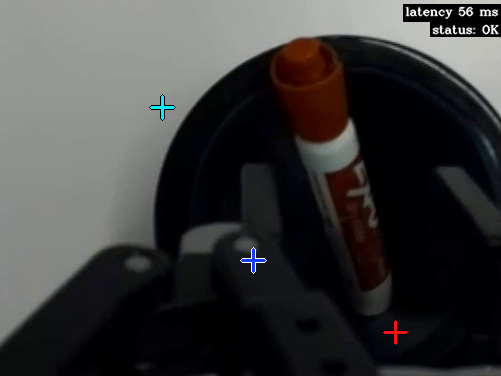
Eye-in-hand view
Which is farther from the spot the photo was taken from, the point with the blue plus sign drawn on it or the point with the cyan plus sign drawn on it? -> I think the point with the cyan plus sign drawn on it.
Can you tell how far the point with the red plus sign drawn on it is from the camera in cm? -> About 23.5 centimeters from the camera.
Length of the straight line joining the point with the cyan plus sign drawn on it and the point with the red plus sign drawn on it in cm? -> Estimated: 12.6 centimeters.
